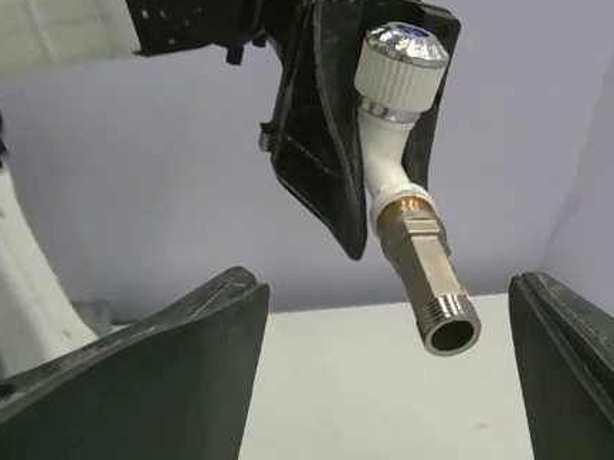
<question>How far must the arm move sideways so the gripper is aligned with the metal fitting at 411,232? Answer in centimeters.</question>
<answer>Right: 0.8 centimeters.</answer>
<question>camera to the metal fitting at 411,232 distance pls
Answer in centimeters.</question>
<answer>22.5 centimeters.</answer>
